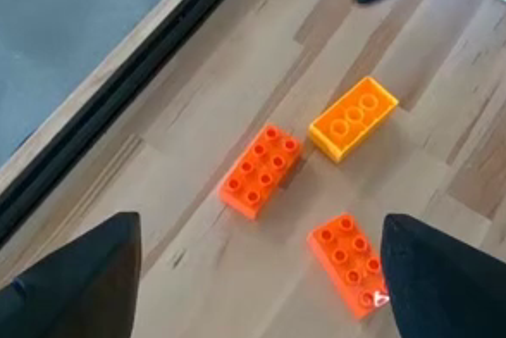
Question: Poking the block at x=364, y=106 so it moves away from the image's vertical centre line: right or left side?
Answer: left

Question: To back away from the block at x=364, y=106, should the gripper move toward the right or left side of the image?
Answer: left

